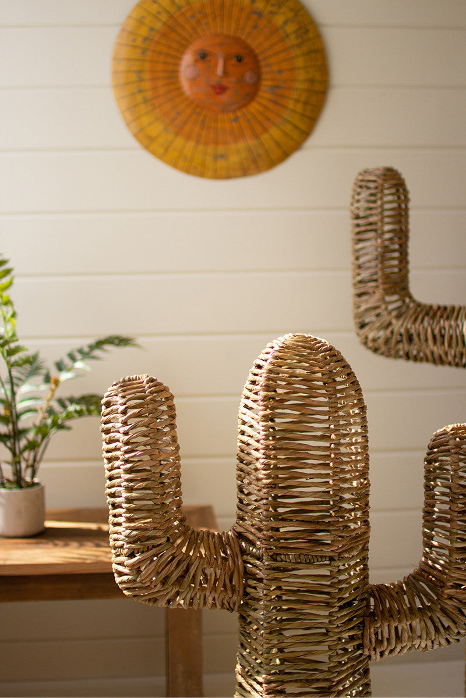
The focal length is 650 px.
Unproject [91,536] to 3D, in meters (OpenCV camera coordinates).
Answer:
(-0.31, 0.41, 1.42)

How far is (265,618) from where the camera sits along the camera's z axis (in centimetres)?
53

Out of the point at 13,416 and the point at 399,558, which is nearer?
the point at 13,416

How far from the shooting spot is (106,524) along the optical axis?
1509mm

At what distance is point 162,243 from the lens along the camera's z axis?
1.72 m

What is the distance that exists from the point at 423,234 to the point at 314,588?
1.42m

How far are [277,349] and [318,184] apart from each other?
50.9 inches

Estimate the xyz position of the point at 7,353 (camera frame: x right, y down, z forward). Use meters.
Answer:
(-0.46, 0.01, 1.33)

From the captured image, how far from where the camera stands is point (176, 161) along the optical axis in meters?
1.70

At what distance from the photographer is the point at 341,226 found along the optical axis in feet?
5.78

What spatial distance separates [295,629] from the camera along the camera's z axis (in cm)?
53

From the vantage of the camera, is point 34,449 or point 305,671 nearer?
point 305,671

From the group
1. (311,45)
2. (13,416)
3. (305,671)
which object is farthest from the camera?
(311,45)

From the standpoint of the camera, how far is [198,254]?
5.70ft

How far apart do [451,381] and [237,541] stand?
4.51ft

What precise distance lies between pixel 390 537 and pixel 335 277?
73 centimetres

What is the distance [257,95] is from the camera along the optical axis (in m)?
1.69

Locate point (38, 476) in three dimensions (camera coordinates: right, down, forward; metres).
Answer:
(-0.51, 0.34, 1.72)

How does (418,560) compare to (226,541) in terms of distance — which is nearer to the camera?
(226,541)

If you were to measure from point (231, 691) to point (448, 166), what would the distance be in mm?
1528

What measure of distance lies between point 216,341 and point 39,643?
932 millimetres

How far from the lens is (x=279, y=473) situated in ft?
1.70

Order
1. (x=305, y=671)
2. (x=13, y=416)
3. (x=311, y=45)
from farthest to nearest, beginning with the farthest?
(x=311, y=45) → (x=13, y=416) → (x=305, y=671)
